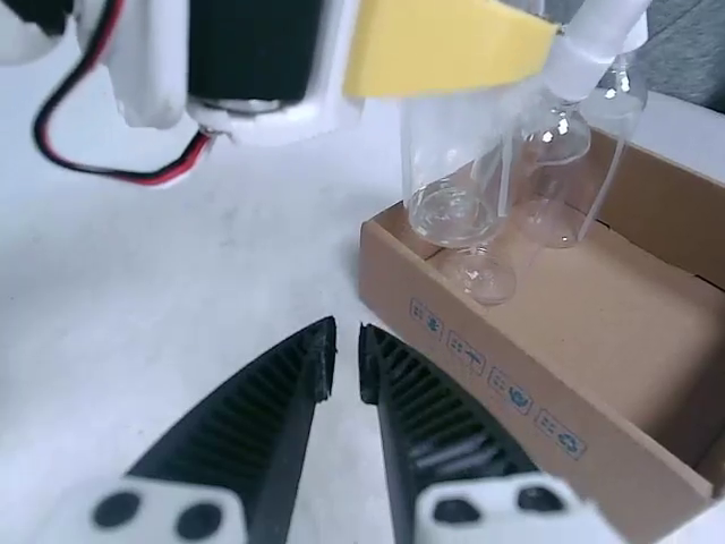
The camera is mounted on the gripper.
The range from the camera to pixel column 80, row 197 is 0.299 m.
From pixel column 80, row 197 to pixel column 298, row 354 it is 0.241 m.
From where the picture was taken, pixel column 242, row 175 is about 0.320 m away.
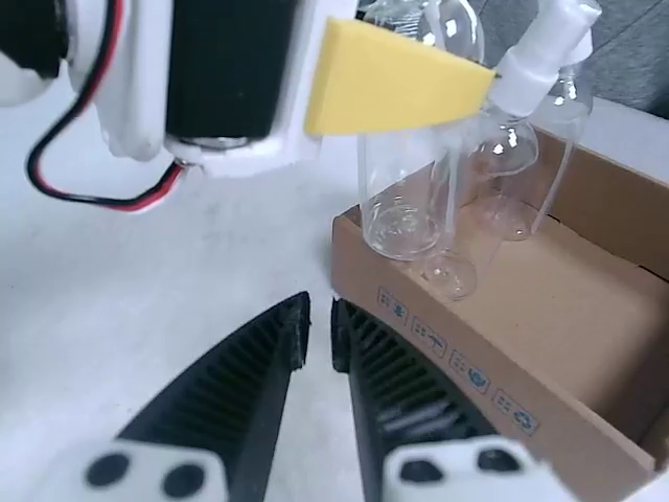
The range from the camera to pixel column 286, row 44 is 0.091 m.
From pixel column 541, row 335 to pixel column 322, row 433 it is 0.122 m.
From where the picture was taken, pixel column 651, row 397 is about 0.217 m away.
